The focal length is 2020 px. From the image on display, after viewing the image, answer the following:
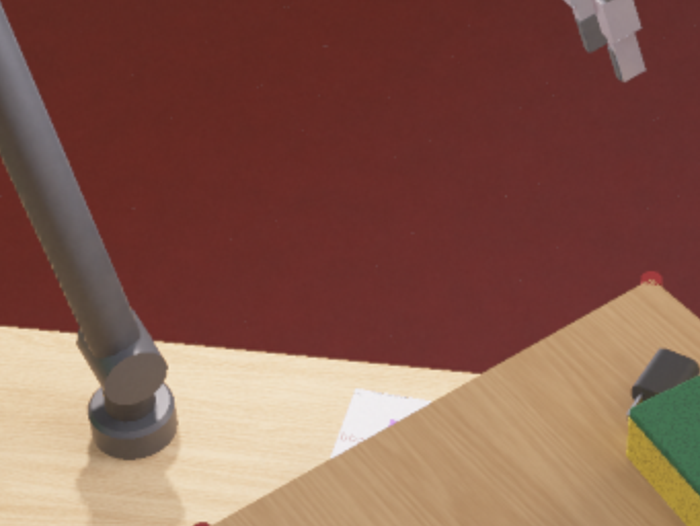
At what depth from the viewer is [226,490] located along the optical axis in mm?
1691

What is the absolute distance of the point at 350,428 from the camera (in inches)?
65.40

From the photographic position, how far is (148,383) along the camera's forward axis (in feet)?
5.477

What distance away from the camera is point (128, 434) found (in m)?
1.696

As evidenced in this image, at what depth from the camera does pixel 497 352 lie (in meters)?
2.960

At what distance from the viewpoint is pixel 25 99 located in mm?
1443

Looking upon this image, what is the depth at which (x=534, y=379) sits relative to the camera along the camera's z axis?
3.765 ft

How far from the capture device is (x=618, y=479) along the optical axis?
1092 mm

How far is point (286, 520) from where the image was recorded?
108.3 cm
